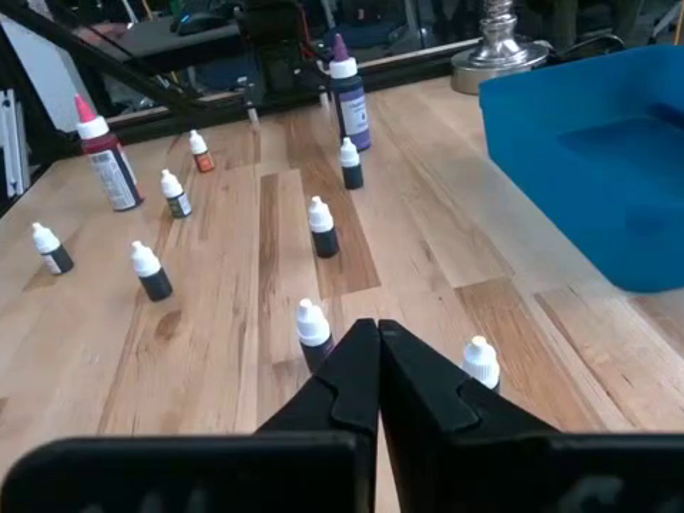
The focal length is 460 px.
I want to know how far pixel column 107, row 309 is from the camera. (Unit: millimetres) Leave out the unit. 353
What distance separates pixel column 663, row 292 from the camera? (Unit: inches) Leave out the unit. 10.8
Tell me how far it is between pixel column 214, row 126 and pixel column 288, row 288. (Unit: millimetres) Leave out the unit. 446
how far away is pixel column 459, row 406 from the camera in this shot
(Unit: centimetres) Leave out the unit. 6.5
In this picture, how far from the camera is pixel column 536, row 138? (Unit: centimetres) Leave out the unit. 33.7
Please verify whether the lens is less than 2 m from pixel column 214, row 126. yes
